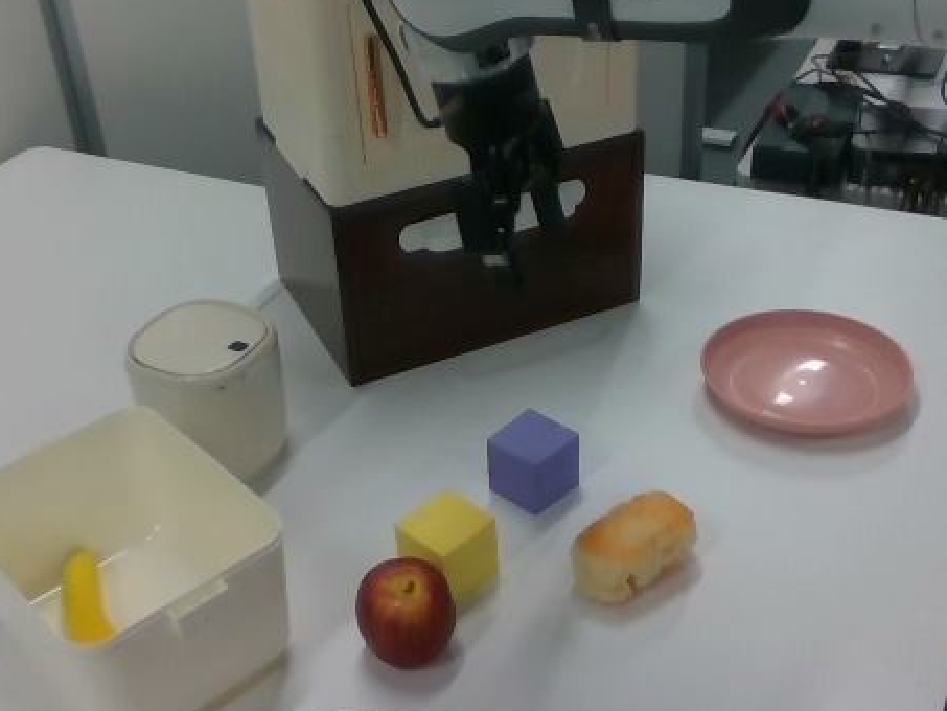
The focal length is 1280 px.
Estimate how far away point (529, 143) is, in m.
0.958
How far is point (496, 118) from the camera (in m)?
0.910
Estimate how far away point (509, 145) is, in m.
0.947
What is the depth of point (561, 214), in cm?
102.6
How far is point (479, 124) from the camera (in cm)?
91.5
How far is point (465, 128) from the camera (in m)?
0.921
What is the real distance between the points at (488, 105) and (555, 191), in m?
0.136
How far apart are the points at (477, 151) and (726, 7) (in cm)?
28.7
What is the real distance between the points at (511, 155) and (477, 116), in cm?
4.9
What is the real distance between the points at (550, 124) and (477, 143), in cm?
10.7
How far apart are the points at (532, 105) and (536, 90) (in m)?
0.014
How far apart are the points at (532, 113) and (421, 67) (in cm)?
8.7
